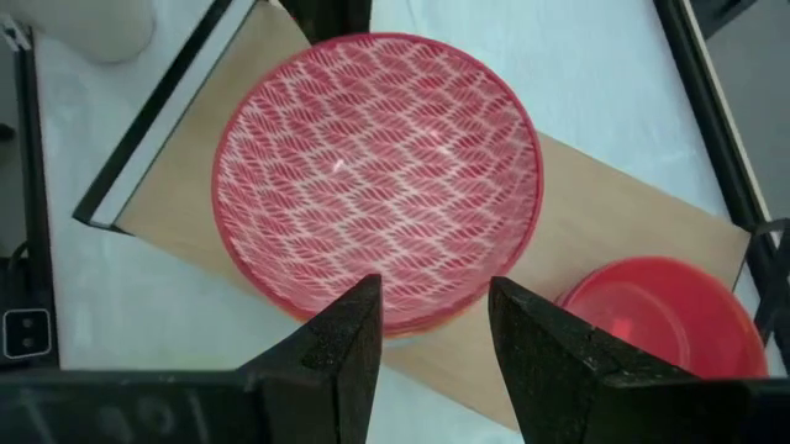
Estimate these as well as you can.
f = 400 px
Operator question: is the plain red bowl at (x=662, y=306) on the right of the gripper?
yep

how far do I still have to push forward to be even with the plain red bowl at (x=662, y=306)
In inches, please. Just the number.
5.0

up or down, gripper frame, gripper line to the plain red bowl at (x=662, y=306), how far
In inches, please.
down: 3.4

